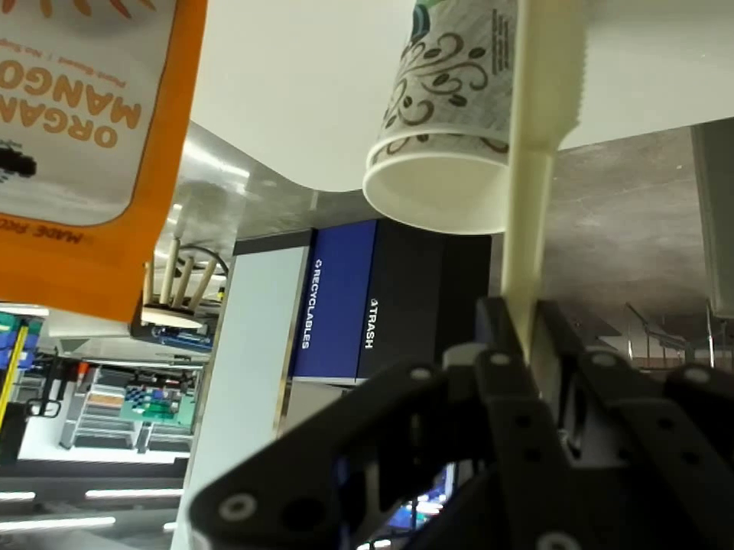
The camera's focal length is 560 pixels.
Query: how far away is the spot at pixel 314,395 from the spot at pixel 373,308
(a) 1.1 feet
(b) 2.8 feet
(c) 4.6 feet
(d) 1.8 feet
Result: d
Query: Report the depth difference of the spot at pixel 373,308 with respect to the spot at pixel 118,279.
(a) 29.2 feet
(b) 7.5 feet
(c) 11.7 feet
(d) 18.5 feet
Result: b
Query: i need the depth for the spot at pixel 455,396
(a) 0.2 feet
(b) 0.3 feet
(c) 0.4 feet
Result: c
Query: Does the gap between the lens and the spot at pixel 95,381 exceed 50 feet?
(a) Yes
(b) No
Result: b
